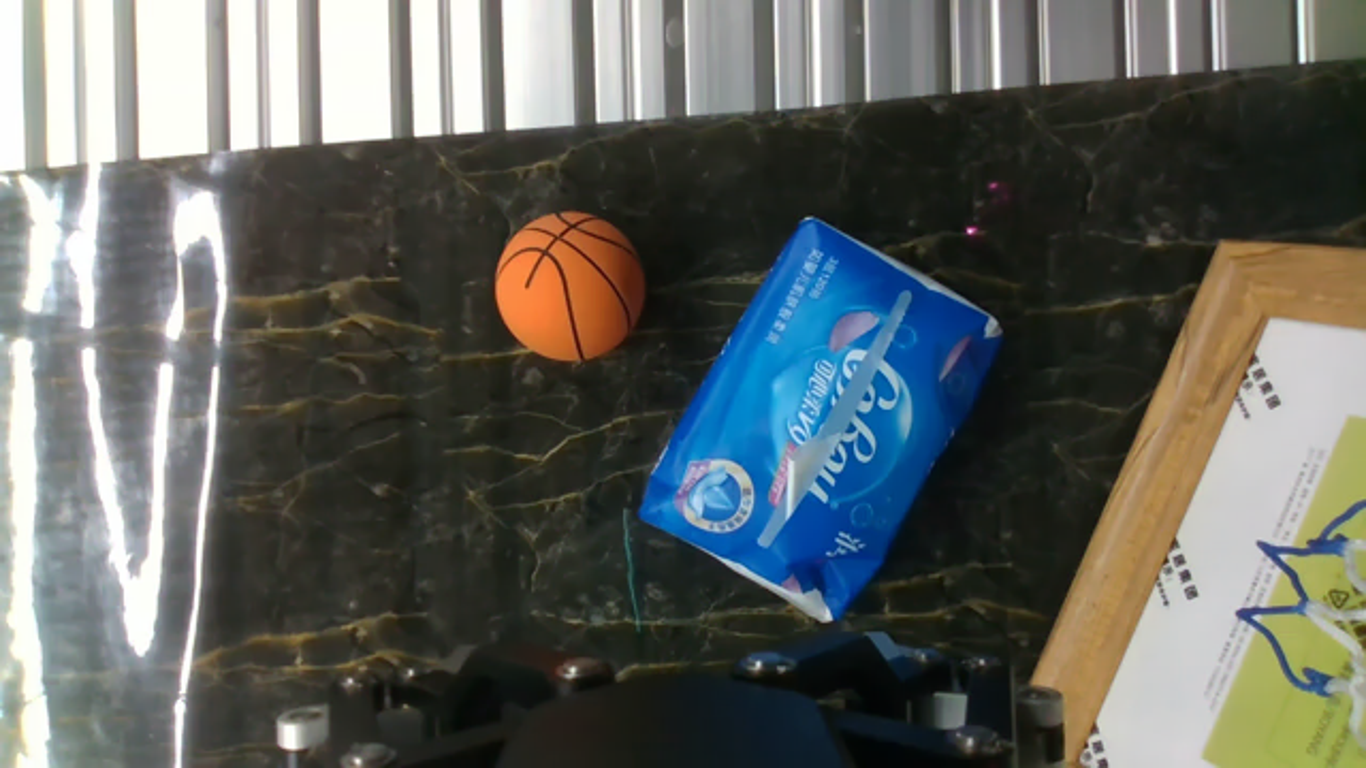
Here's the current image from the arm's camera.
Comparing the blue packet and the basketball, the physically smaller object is the basketball.
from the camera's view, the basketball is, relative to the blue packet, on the left.
